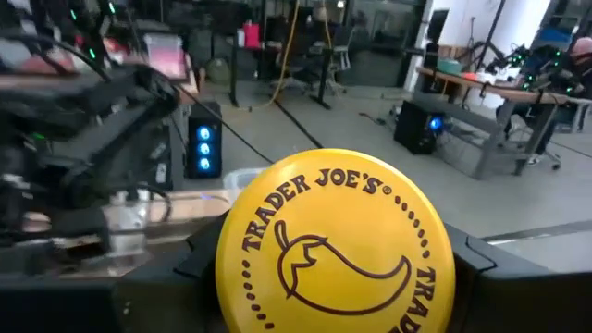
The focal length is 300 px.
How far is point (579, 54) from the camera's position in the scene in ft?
8.732

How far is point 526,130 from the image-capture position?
297.1cm

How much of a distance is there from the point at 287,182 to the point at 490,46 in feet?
13.132

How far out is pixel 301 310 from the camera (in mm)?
57

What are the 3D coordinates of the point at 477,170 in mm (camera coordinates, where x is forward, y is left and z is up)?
(2845, -1745, -70)

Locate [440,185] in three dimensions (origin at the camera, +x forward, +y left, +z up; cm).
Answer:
(261.2, -127.4, -19.3)

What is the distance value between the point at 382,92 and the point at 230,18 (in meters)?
2.842

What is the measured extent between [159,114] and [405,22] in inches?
213.08

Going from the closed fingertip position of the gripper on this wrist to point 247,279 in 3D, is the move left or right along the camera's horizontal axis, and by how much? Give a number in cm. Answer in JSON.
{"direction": "left", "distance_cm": 2.0}

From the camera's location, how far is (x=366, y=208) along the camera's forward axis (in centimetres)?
6.2

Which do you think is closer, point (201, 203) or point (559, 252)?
point (201, 203)

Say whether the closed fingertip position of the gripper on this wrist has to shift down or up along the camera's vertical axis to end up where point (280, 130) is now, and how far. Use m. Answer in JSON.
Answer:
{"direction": "up", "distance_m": 0.373}

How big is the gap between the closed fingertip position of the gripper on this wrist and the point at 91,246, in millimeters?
271

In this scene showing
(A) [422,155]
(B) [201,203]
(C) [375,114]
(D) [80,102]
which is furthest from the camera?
(C) [375,114]

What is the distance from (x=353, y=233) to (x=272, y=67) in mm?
4386

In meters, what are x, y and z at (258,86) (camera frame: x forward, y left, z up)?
(4.580, 0.555, 1.172)

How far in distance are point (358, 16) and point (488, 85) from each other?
2787 mm

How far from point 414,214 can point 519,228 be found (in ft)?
8.779

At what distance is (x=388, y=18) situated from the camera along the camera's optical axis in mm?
4877

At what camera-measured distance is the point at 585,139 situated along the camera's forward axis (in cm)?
426.2

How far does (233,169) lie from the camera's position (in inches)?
95.83

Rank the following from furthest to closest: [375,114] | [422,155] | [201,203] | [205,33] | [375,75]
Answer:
[375,75]
[375,114]
[205,33]
[422,155]
[201,203]

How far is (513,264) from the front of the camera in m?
0.061

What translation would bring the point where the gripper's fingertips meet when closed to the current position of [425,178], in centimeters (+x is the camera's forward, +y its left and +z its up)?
(259.6, -116.5, -11.4)

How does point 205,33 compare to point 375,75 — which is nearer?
point 205,33

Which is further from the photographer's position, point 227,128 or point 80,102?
point 227,128

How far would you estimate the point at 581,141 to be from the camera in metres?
4.182
